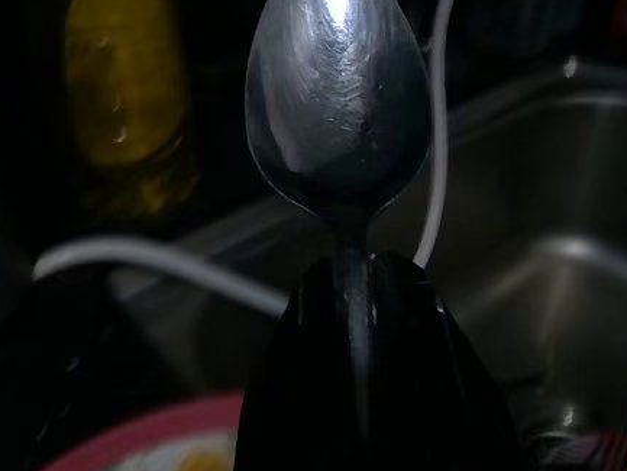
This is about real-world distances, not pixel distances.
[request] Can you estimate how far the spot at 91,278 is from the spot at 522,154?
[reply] Approximately 0.422 m
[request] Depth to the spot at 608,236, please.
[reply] Approximately 0.622 m
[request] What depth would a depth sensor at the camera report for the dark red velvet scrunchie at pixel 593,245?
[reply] Not in view
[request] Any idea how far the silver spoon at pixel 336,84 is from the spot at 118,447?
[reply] Approximately 0.173 m
